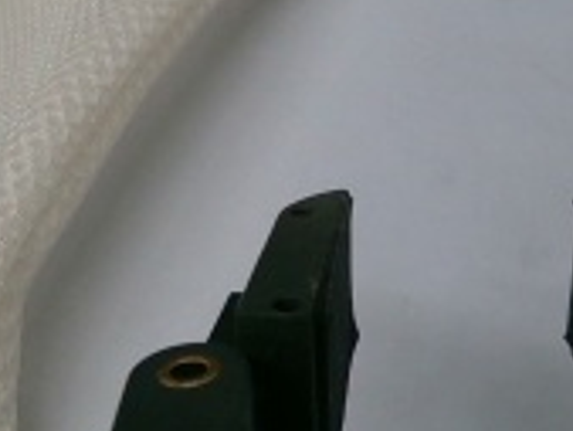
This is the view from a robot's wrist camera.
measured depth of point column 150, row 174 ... 207 mm
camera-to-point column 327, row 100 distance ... 210 mm
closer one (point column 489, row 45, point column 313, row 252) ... point column 313, row 252
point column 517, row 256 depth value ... 160 mm
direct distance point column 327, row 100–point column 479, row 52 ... 46 mm
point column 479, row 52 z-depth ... 209 mm
